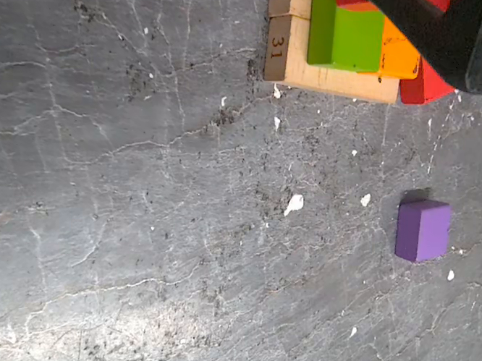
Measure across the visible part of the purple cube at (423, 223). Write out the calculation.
Physical span ~ 3.3 cm
Edges: (420, 261), (425, 200)
Span in pixels = sqrt((425 - 420)**2 + (261 - 200)**2) = 61 px
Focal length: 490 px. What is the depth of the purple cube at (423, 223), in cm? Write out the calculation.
Distance = focal length * physical span / span in pixels = 490 * 3.3 / 61 = 26.5 cm
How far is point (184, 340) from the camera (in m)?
0.209
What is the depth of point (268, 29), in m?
0.207
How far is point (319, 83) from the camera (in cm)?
21.1
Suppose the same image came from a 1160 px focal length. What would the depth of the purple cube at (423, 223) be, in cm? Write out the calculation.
Distance = focal length * physical span / span in pixels = 1160 * 3.3 / 61 = 62.8 cm
